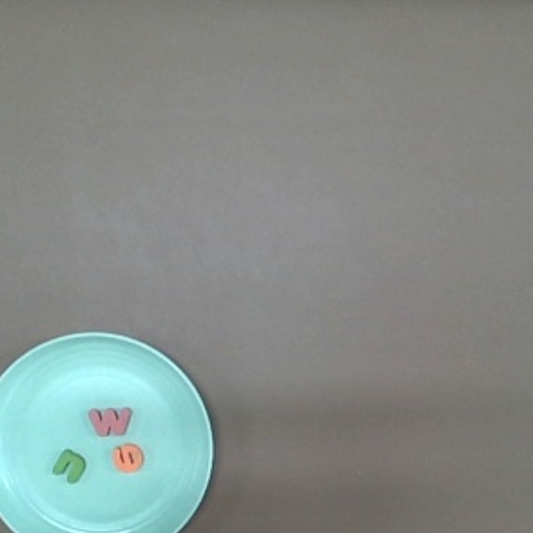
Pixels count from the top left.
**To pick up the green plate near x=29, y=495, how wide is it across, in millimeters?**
199 millimeters

